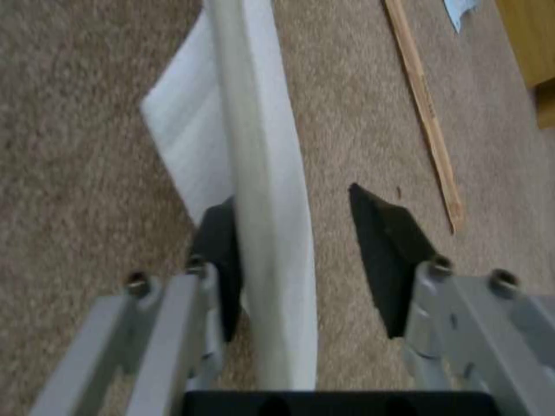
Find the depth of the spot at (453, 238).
15.5 in or so.
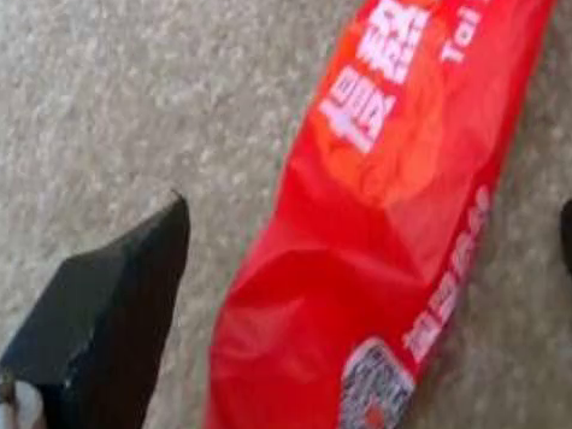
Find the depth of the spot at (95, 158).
9.6 in or so.
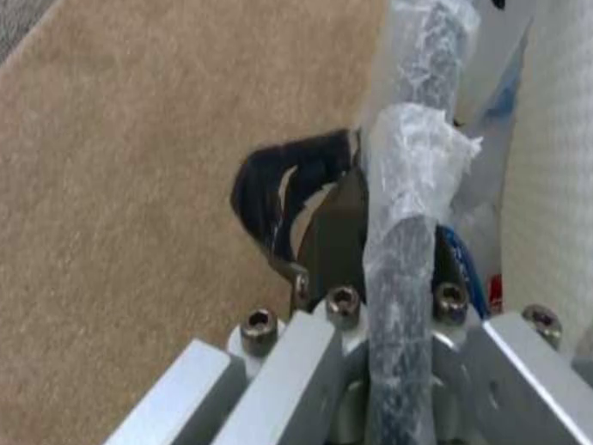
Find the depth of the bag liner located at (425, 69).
4.0 in or so.
